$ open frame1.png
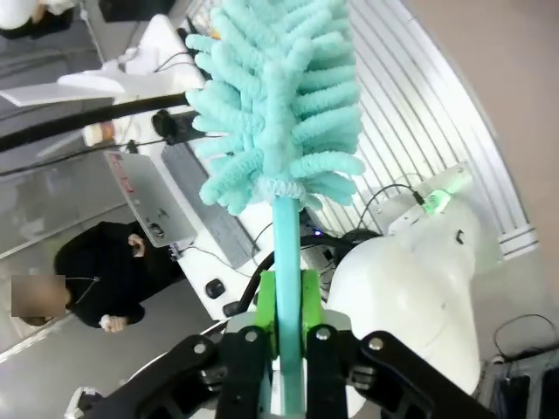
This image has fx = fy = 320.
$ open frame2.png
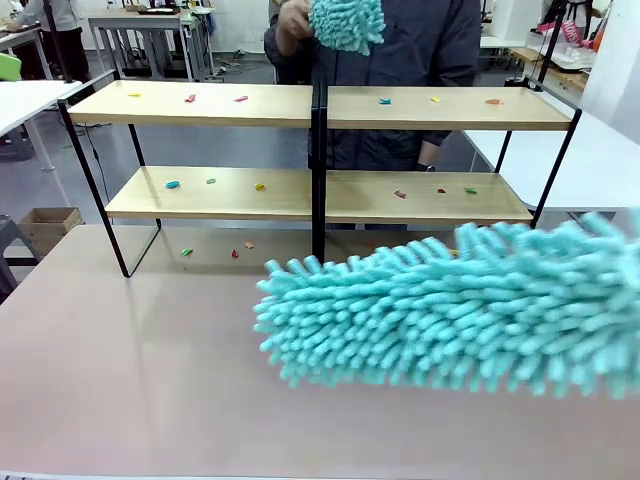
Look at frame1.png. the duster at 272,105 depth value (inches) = 3.9
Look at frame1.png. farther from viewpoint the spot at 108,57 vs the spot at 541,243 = spot at 108,57
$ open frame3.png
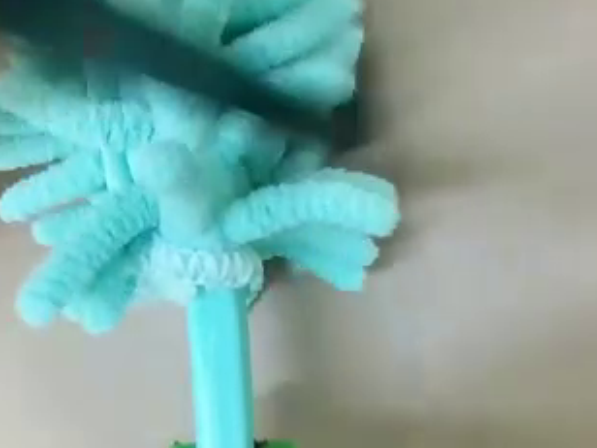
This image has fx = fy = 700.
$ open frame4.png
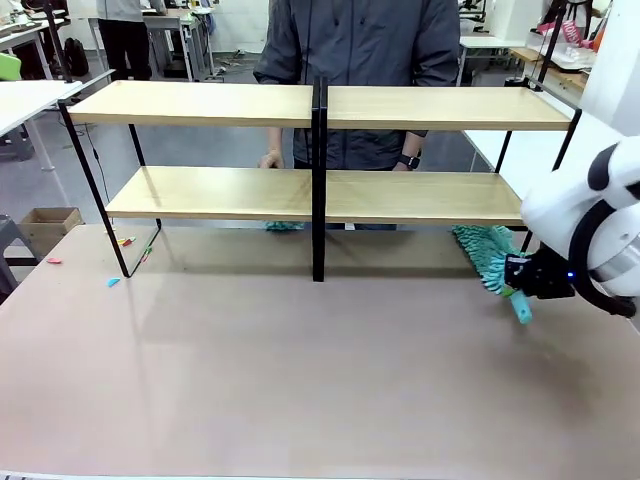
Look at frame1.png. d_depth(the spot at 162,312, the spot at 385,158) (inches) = 55.6
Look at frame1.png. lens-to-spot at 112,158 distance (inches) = 33.3
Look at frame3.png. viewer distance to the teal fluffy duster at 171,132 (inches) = 4.4
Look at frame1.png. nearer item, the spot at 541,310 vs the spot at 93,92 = spot at 93,92
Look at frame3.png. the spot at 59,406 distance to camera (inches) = 7.5
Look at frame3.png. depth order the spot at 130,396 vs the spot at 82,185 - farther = spot at 130,396
